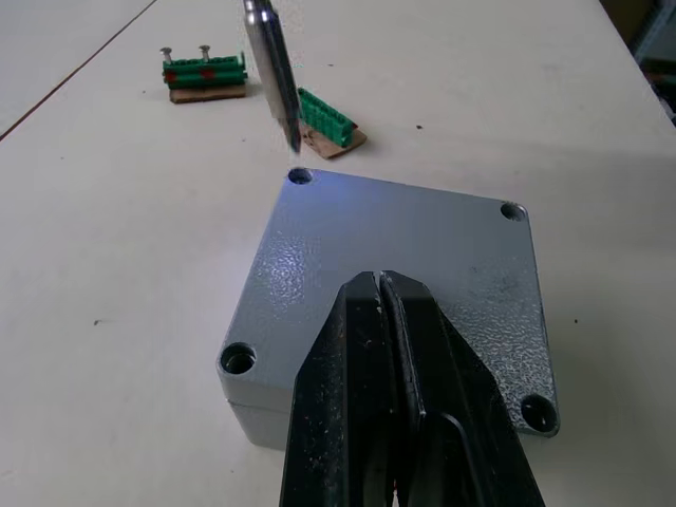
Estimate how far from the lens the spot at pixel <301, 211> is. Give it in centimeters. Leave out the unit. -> 12.7
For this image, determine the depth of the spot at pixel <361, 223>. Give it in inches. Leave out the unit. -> 4.9
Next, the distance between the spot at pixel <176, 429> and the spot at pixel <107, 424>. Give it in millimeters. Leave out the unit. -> 23
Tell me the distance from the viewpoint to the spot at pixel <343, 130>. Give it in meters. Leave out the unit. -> 0.221
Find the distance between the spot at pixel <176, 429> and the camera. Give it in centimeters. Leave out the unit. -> 13.6
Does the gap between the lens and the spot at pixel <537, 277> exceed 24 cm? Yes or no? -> no
